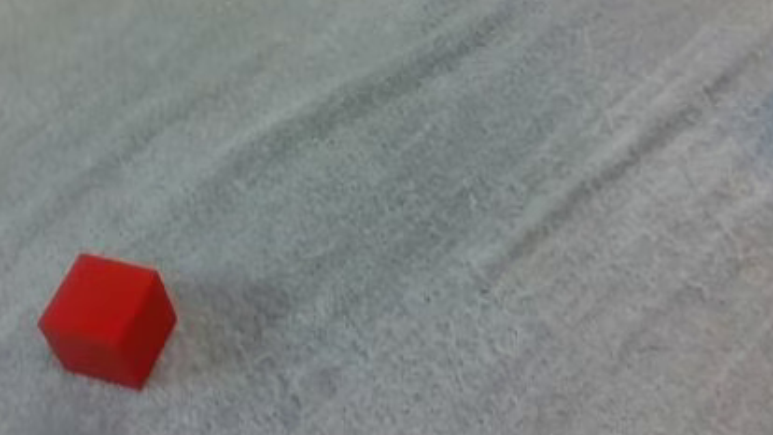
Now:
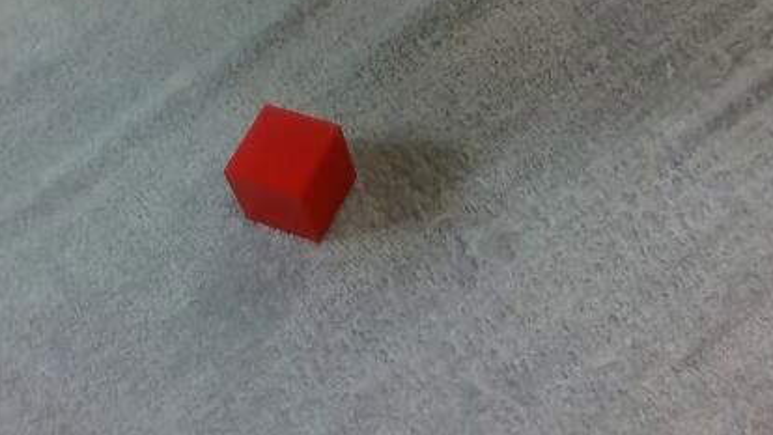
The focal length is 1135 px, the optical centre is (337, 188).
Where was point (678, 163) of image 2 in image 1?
[485, 291]
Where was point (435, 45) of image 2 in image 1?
[251, 185]
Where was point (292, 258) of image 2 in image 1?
[112, 409]
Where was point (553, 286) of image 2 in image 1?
[374, 420]
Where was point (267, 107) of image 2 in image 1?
[83, 255]
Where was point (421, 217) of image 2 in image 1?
[242, 357]
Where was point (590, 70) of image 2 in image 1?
[400, 204]
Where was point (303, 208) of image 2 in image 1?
[122, 356]
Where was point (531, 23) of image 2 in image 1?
[342, 161]
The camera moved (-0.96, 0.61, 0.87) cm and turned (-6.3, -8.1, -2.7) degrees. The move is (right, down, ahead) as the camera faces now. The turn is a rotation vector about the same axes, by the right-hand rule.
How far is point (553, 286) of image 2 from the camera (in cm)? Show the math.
Match in image 1: (374, 420)
Lens distortion: small
Without the rotation = (374, 420) rotated by (6.3, 8.1, 2.7) degrees = (527, 300)
Shift in x = 527 - 553 = -26 px
Pixels from centre = 527 - 337 = 190 px
Depth = (focal length × move right - pixels from centre × move ahead) / shift = (1135 × (-0.96) - 190 × 0.87) / (-26) = (-1089.6 - 165.3) / (-26) = -1254.9 / (-26) = 48.3 cm
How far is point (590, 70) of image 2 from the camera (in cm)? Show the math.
Match in image 1: (400, 204)
Lens distortion: small
Without the rotation = (400, 204) rotated by (6.3, 8.1, 2.7) degrees = (566, 85)
Shift in x = 566 - 590 = -24 px
Pixels from centre = 566 - 337 = 229 px
Depth = (focal length × move right - pixels from centre × move ahead) / shift = (1135 × (-0.96) - 229 × 0.87) / (-24) = (-1089.6 - 199.23) / (-24) = -1288.83 / (-24) = 53.7 cm
